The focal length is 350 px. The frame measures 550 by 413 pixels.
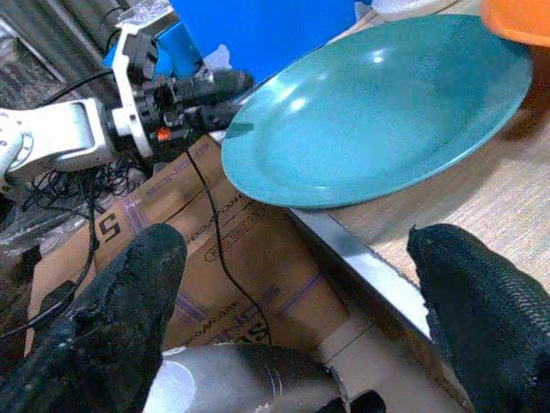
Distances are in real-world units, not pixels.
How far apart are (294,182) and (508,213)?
133 millimetres

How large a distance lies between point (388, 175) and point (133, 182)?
0.77m

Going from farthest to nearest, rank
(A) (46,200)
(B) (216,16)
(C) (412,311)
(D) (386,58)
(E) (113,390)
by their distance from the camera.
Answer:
(A) (46,200)
(B) (216,16)
(D) (386,58)
(C) (412,311)
(E) (113,390)

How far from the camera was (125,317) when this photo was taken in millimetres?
67

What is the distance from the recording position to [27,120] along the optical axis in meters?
0.29

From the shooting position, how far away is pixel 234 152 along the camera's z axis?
0.962 ft

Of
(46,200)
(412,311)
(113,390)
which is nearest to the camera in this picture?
(113,390)

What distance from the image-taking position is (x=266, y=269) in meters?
0.63

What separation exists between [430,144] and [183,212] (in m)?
0.50

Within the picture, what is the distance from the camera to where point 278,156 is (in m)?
0.30

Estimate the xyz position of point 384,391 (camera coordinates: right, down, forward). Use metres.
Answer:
(0.225, 0.389, 0.718)

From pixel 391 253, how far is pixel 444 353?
119 millimetres

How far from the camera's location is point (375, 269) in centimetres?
19.6

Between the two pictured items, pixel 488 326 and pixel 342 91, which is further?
pixel 342 91

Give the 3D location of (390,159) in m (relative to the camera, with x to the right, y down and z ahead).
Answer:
(0.079, -0.030, 0.238)

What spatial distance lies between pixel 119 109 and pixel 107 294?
0.28 meters

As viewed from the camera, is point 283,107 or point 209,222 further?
point 209,222

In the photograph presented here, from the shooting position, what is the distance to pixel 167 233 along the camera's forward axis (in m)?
0.09

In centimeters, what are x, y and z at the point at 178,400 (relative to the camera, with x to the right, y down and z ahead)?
(-7.6, 15.4, 27.2)

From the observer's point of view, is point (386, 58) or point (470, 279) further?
point (386, 58)

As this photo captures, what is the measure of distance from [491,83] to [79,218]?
0.87 metres

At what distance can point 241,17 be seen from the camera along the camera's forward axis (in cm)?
38.8

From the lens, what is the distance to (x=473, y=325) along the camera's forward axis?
0.230ft
